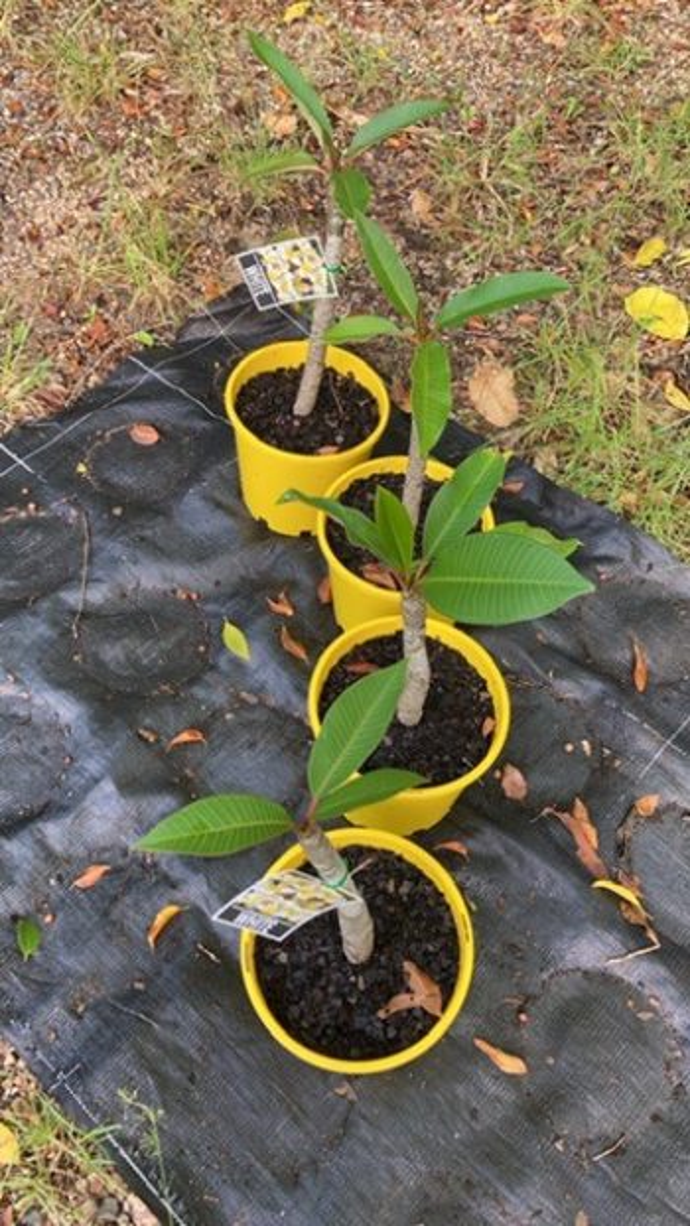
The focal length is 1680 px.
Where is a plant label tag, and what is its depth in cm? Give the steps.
Location: (280, 903)
Edges: (213, 917), (353, 891)
Apparent size = sqrt((353 - 213)^2 + (917 - 891)^2) = 142 px
Physical size: about 11.3 cm
Distance from the camera = focal length * physical size / apparent size = 1680 * 11.3 / 142 = 133.7 cm
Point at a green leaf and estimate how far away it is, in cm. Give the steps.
Location: (499, 580)
Edges: (422, 580), (588, 580)
Apparent size = 588 - 422 = 166 px
Physical size: about 13.6 cm
Distance from the camera = focal length * physical size / apparent size = 1680 * 13.6 / 166 = 137.6 cm
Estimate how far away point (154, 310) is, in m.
2.16
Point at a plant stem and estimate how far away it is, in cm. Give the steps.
Location: (320, 318)
Edges: (304, 416), (332, 192)
Apparent size = sqrt((332 - 304)^2 + (416 - 192)^2) = 226 px
Physical size: about 24.3 cm
Distance from the camera = focal length * physical size / apparent size = 1680 * 24.3 / 226 = 180.6 cm
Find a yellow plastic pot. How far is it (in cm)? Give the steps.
Location: (462, 947)
Edges: (316, 1067), (426, 852)
Apparent size = sqrt((426 - 316)^2 + (1067 - 852)^2) = 242 px
Physical size: about 22.6 cm
Distance from the camera = focal length * physical size / apparent size = 1680 * 22.6 / 242 = 156.9 cm
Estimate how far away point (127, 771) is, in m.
1.75
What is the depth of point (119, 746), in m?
1.77
